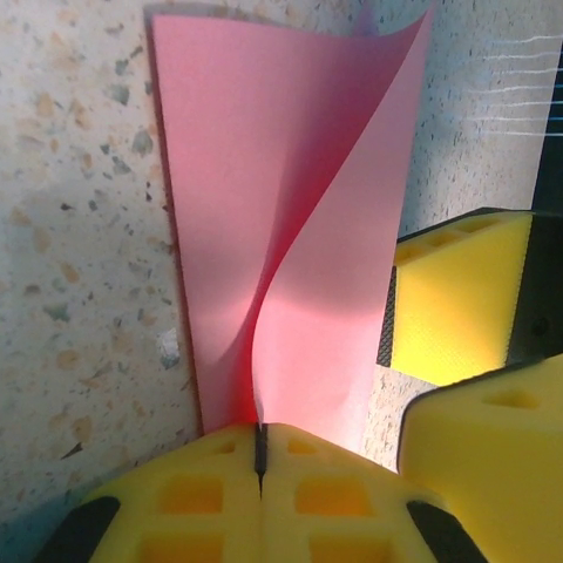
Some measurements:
How far back from the lens is the paper near x=291, y=123? Roughly is fine.

About 86 mm.

Measure the sideways offset of the paper near x=291, y=123 from the jaws. Roughly is fine.

5 mm right.

In the eye-in-hand camera, how far vertically is the paper near x=291, y=123 from the gripper's approach line? Roughly is fine.

60 mm up.

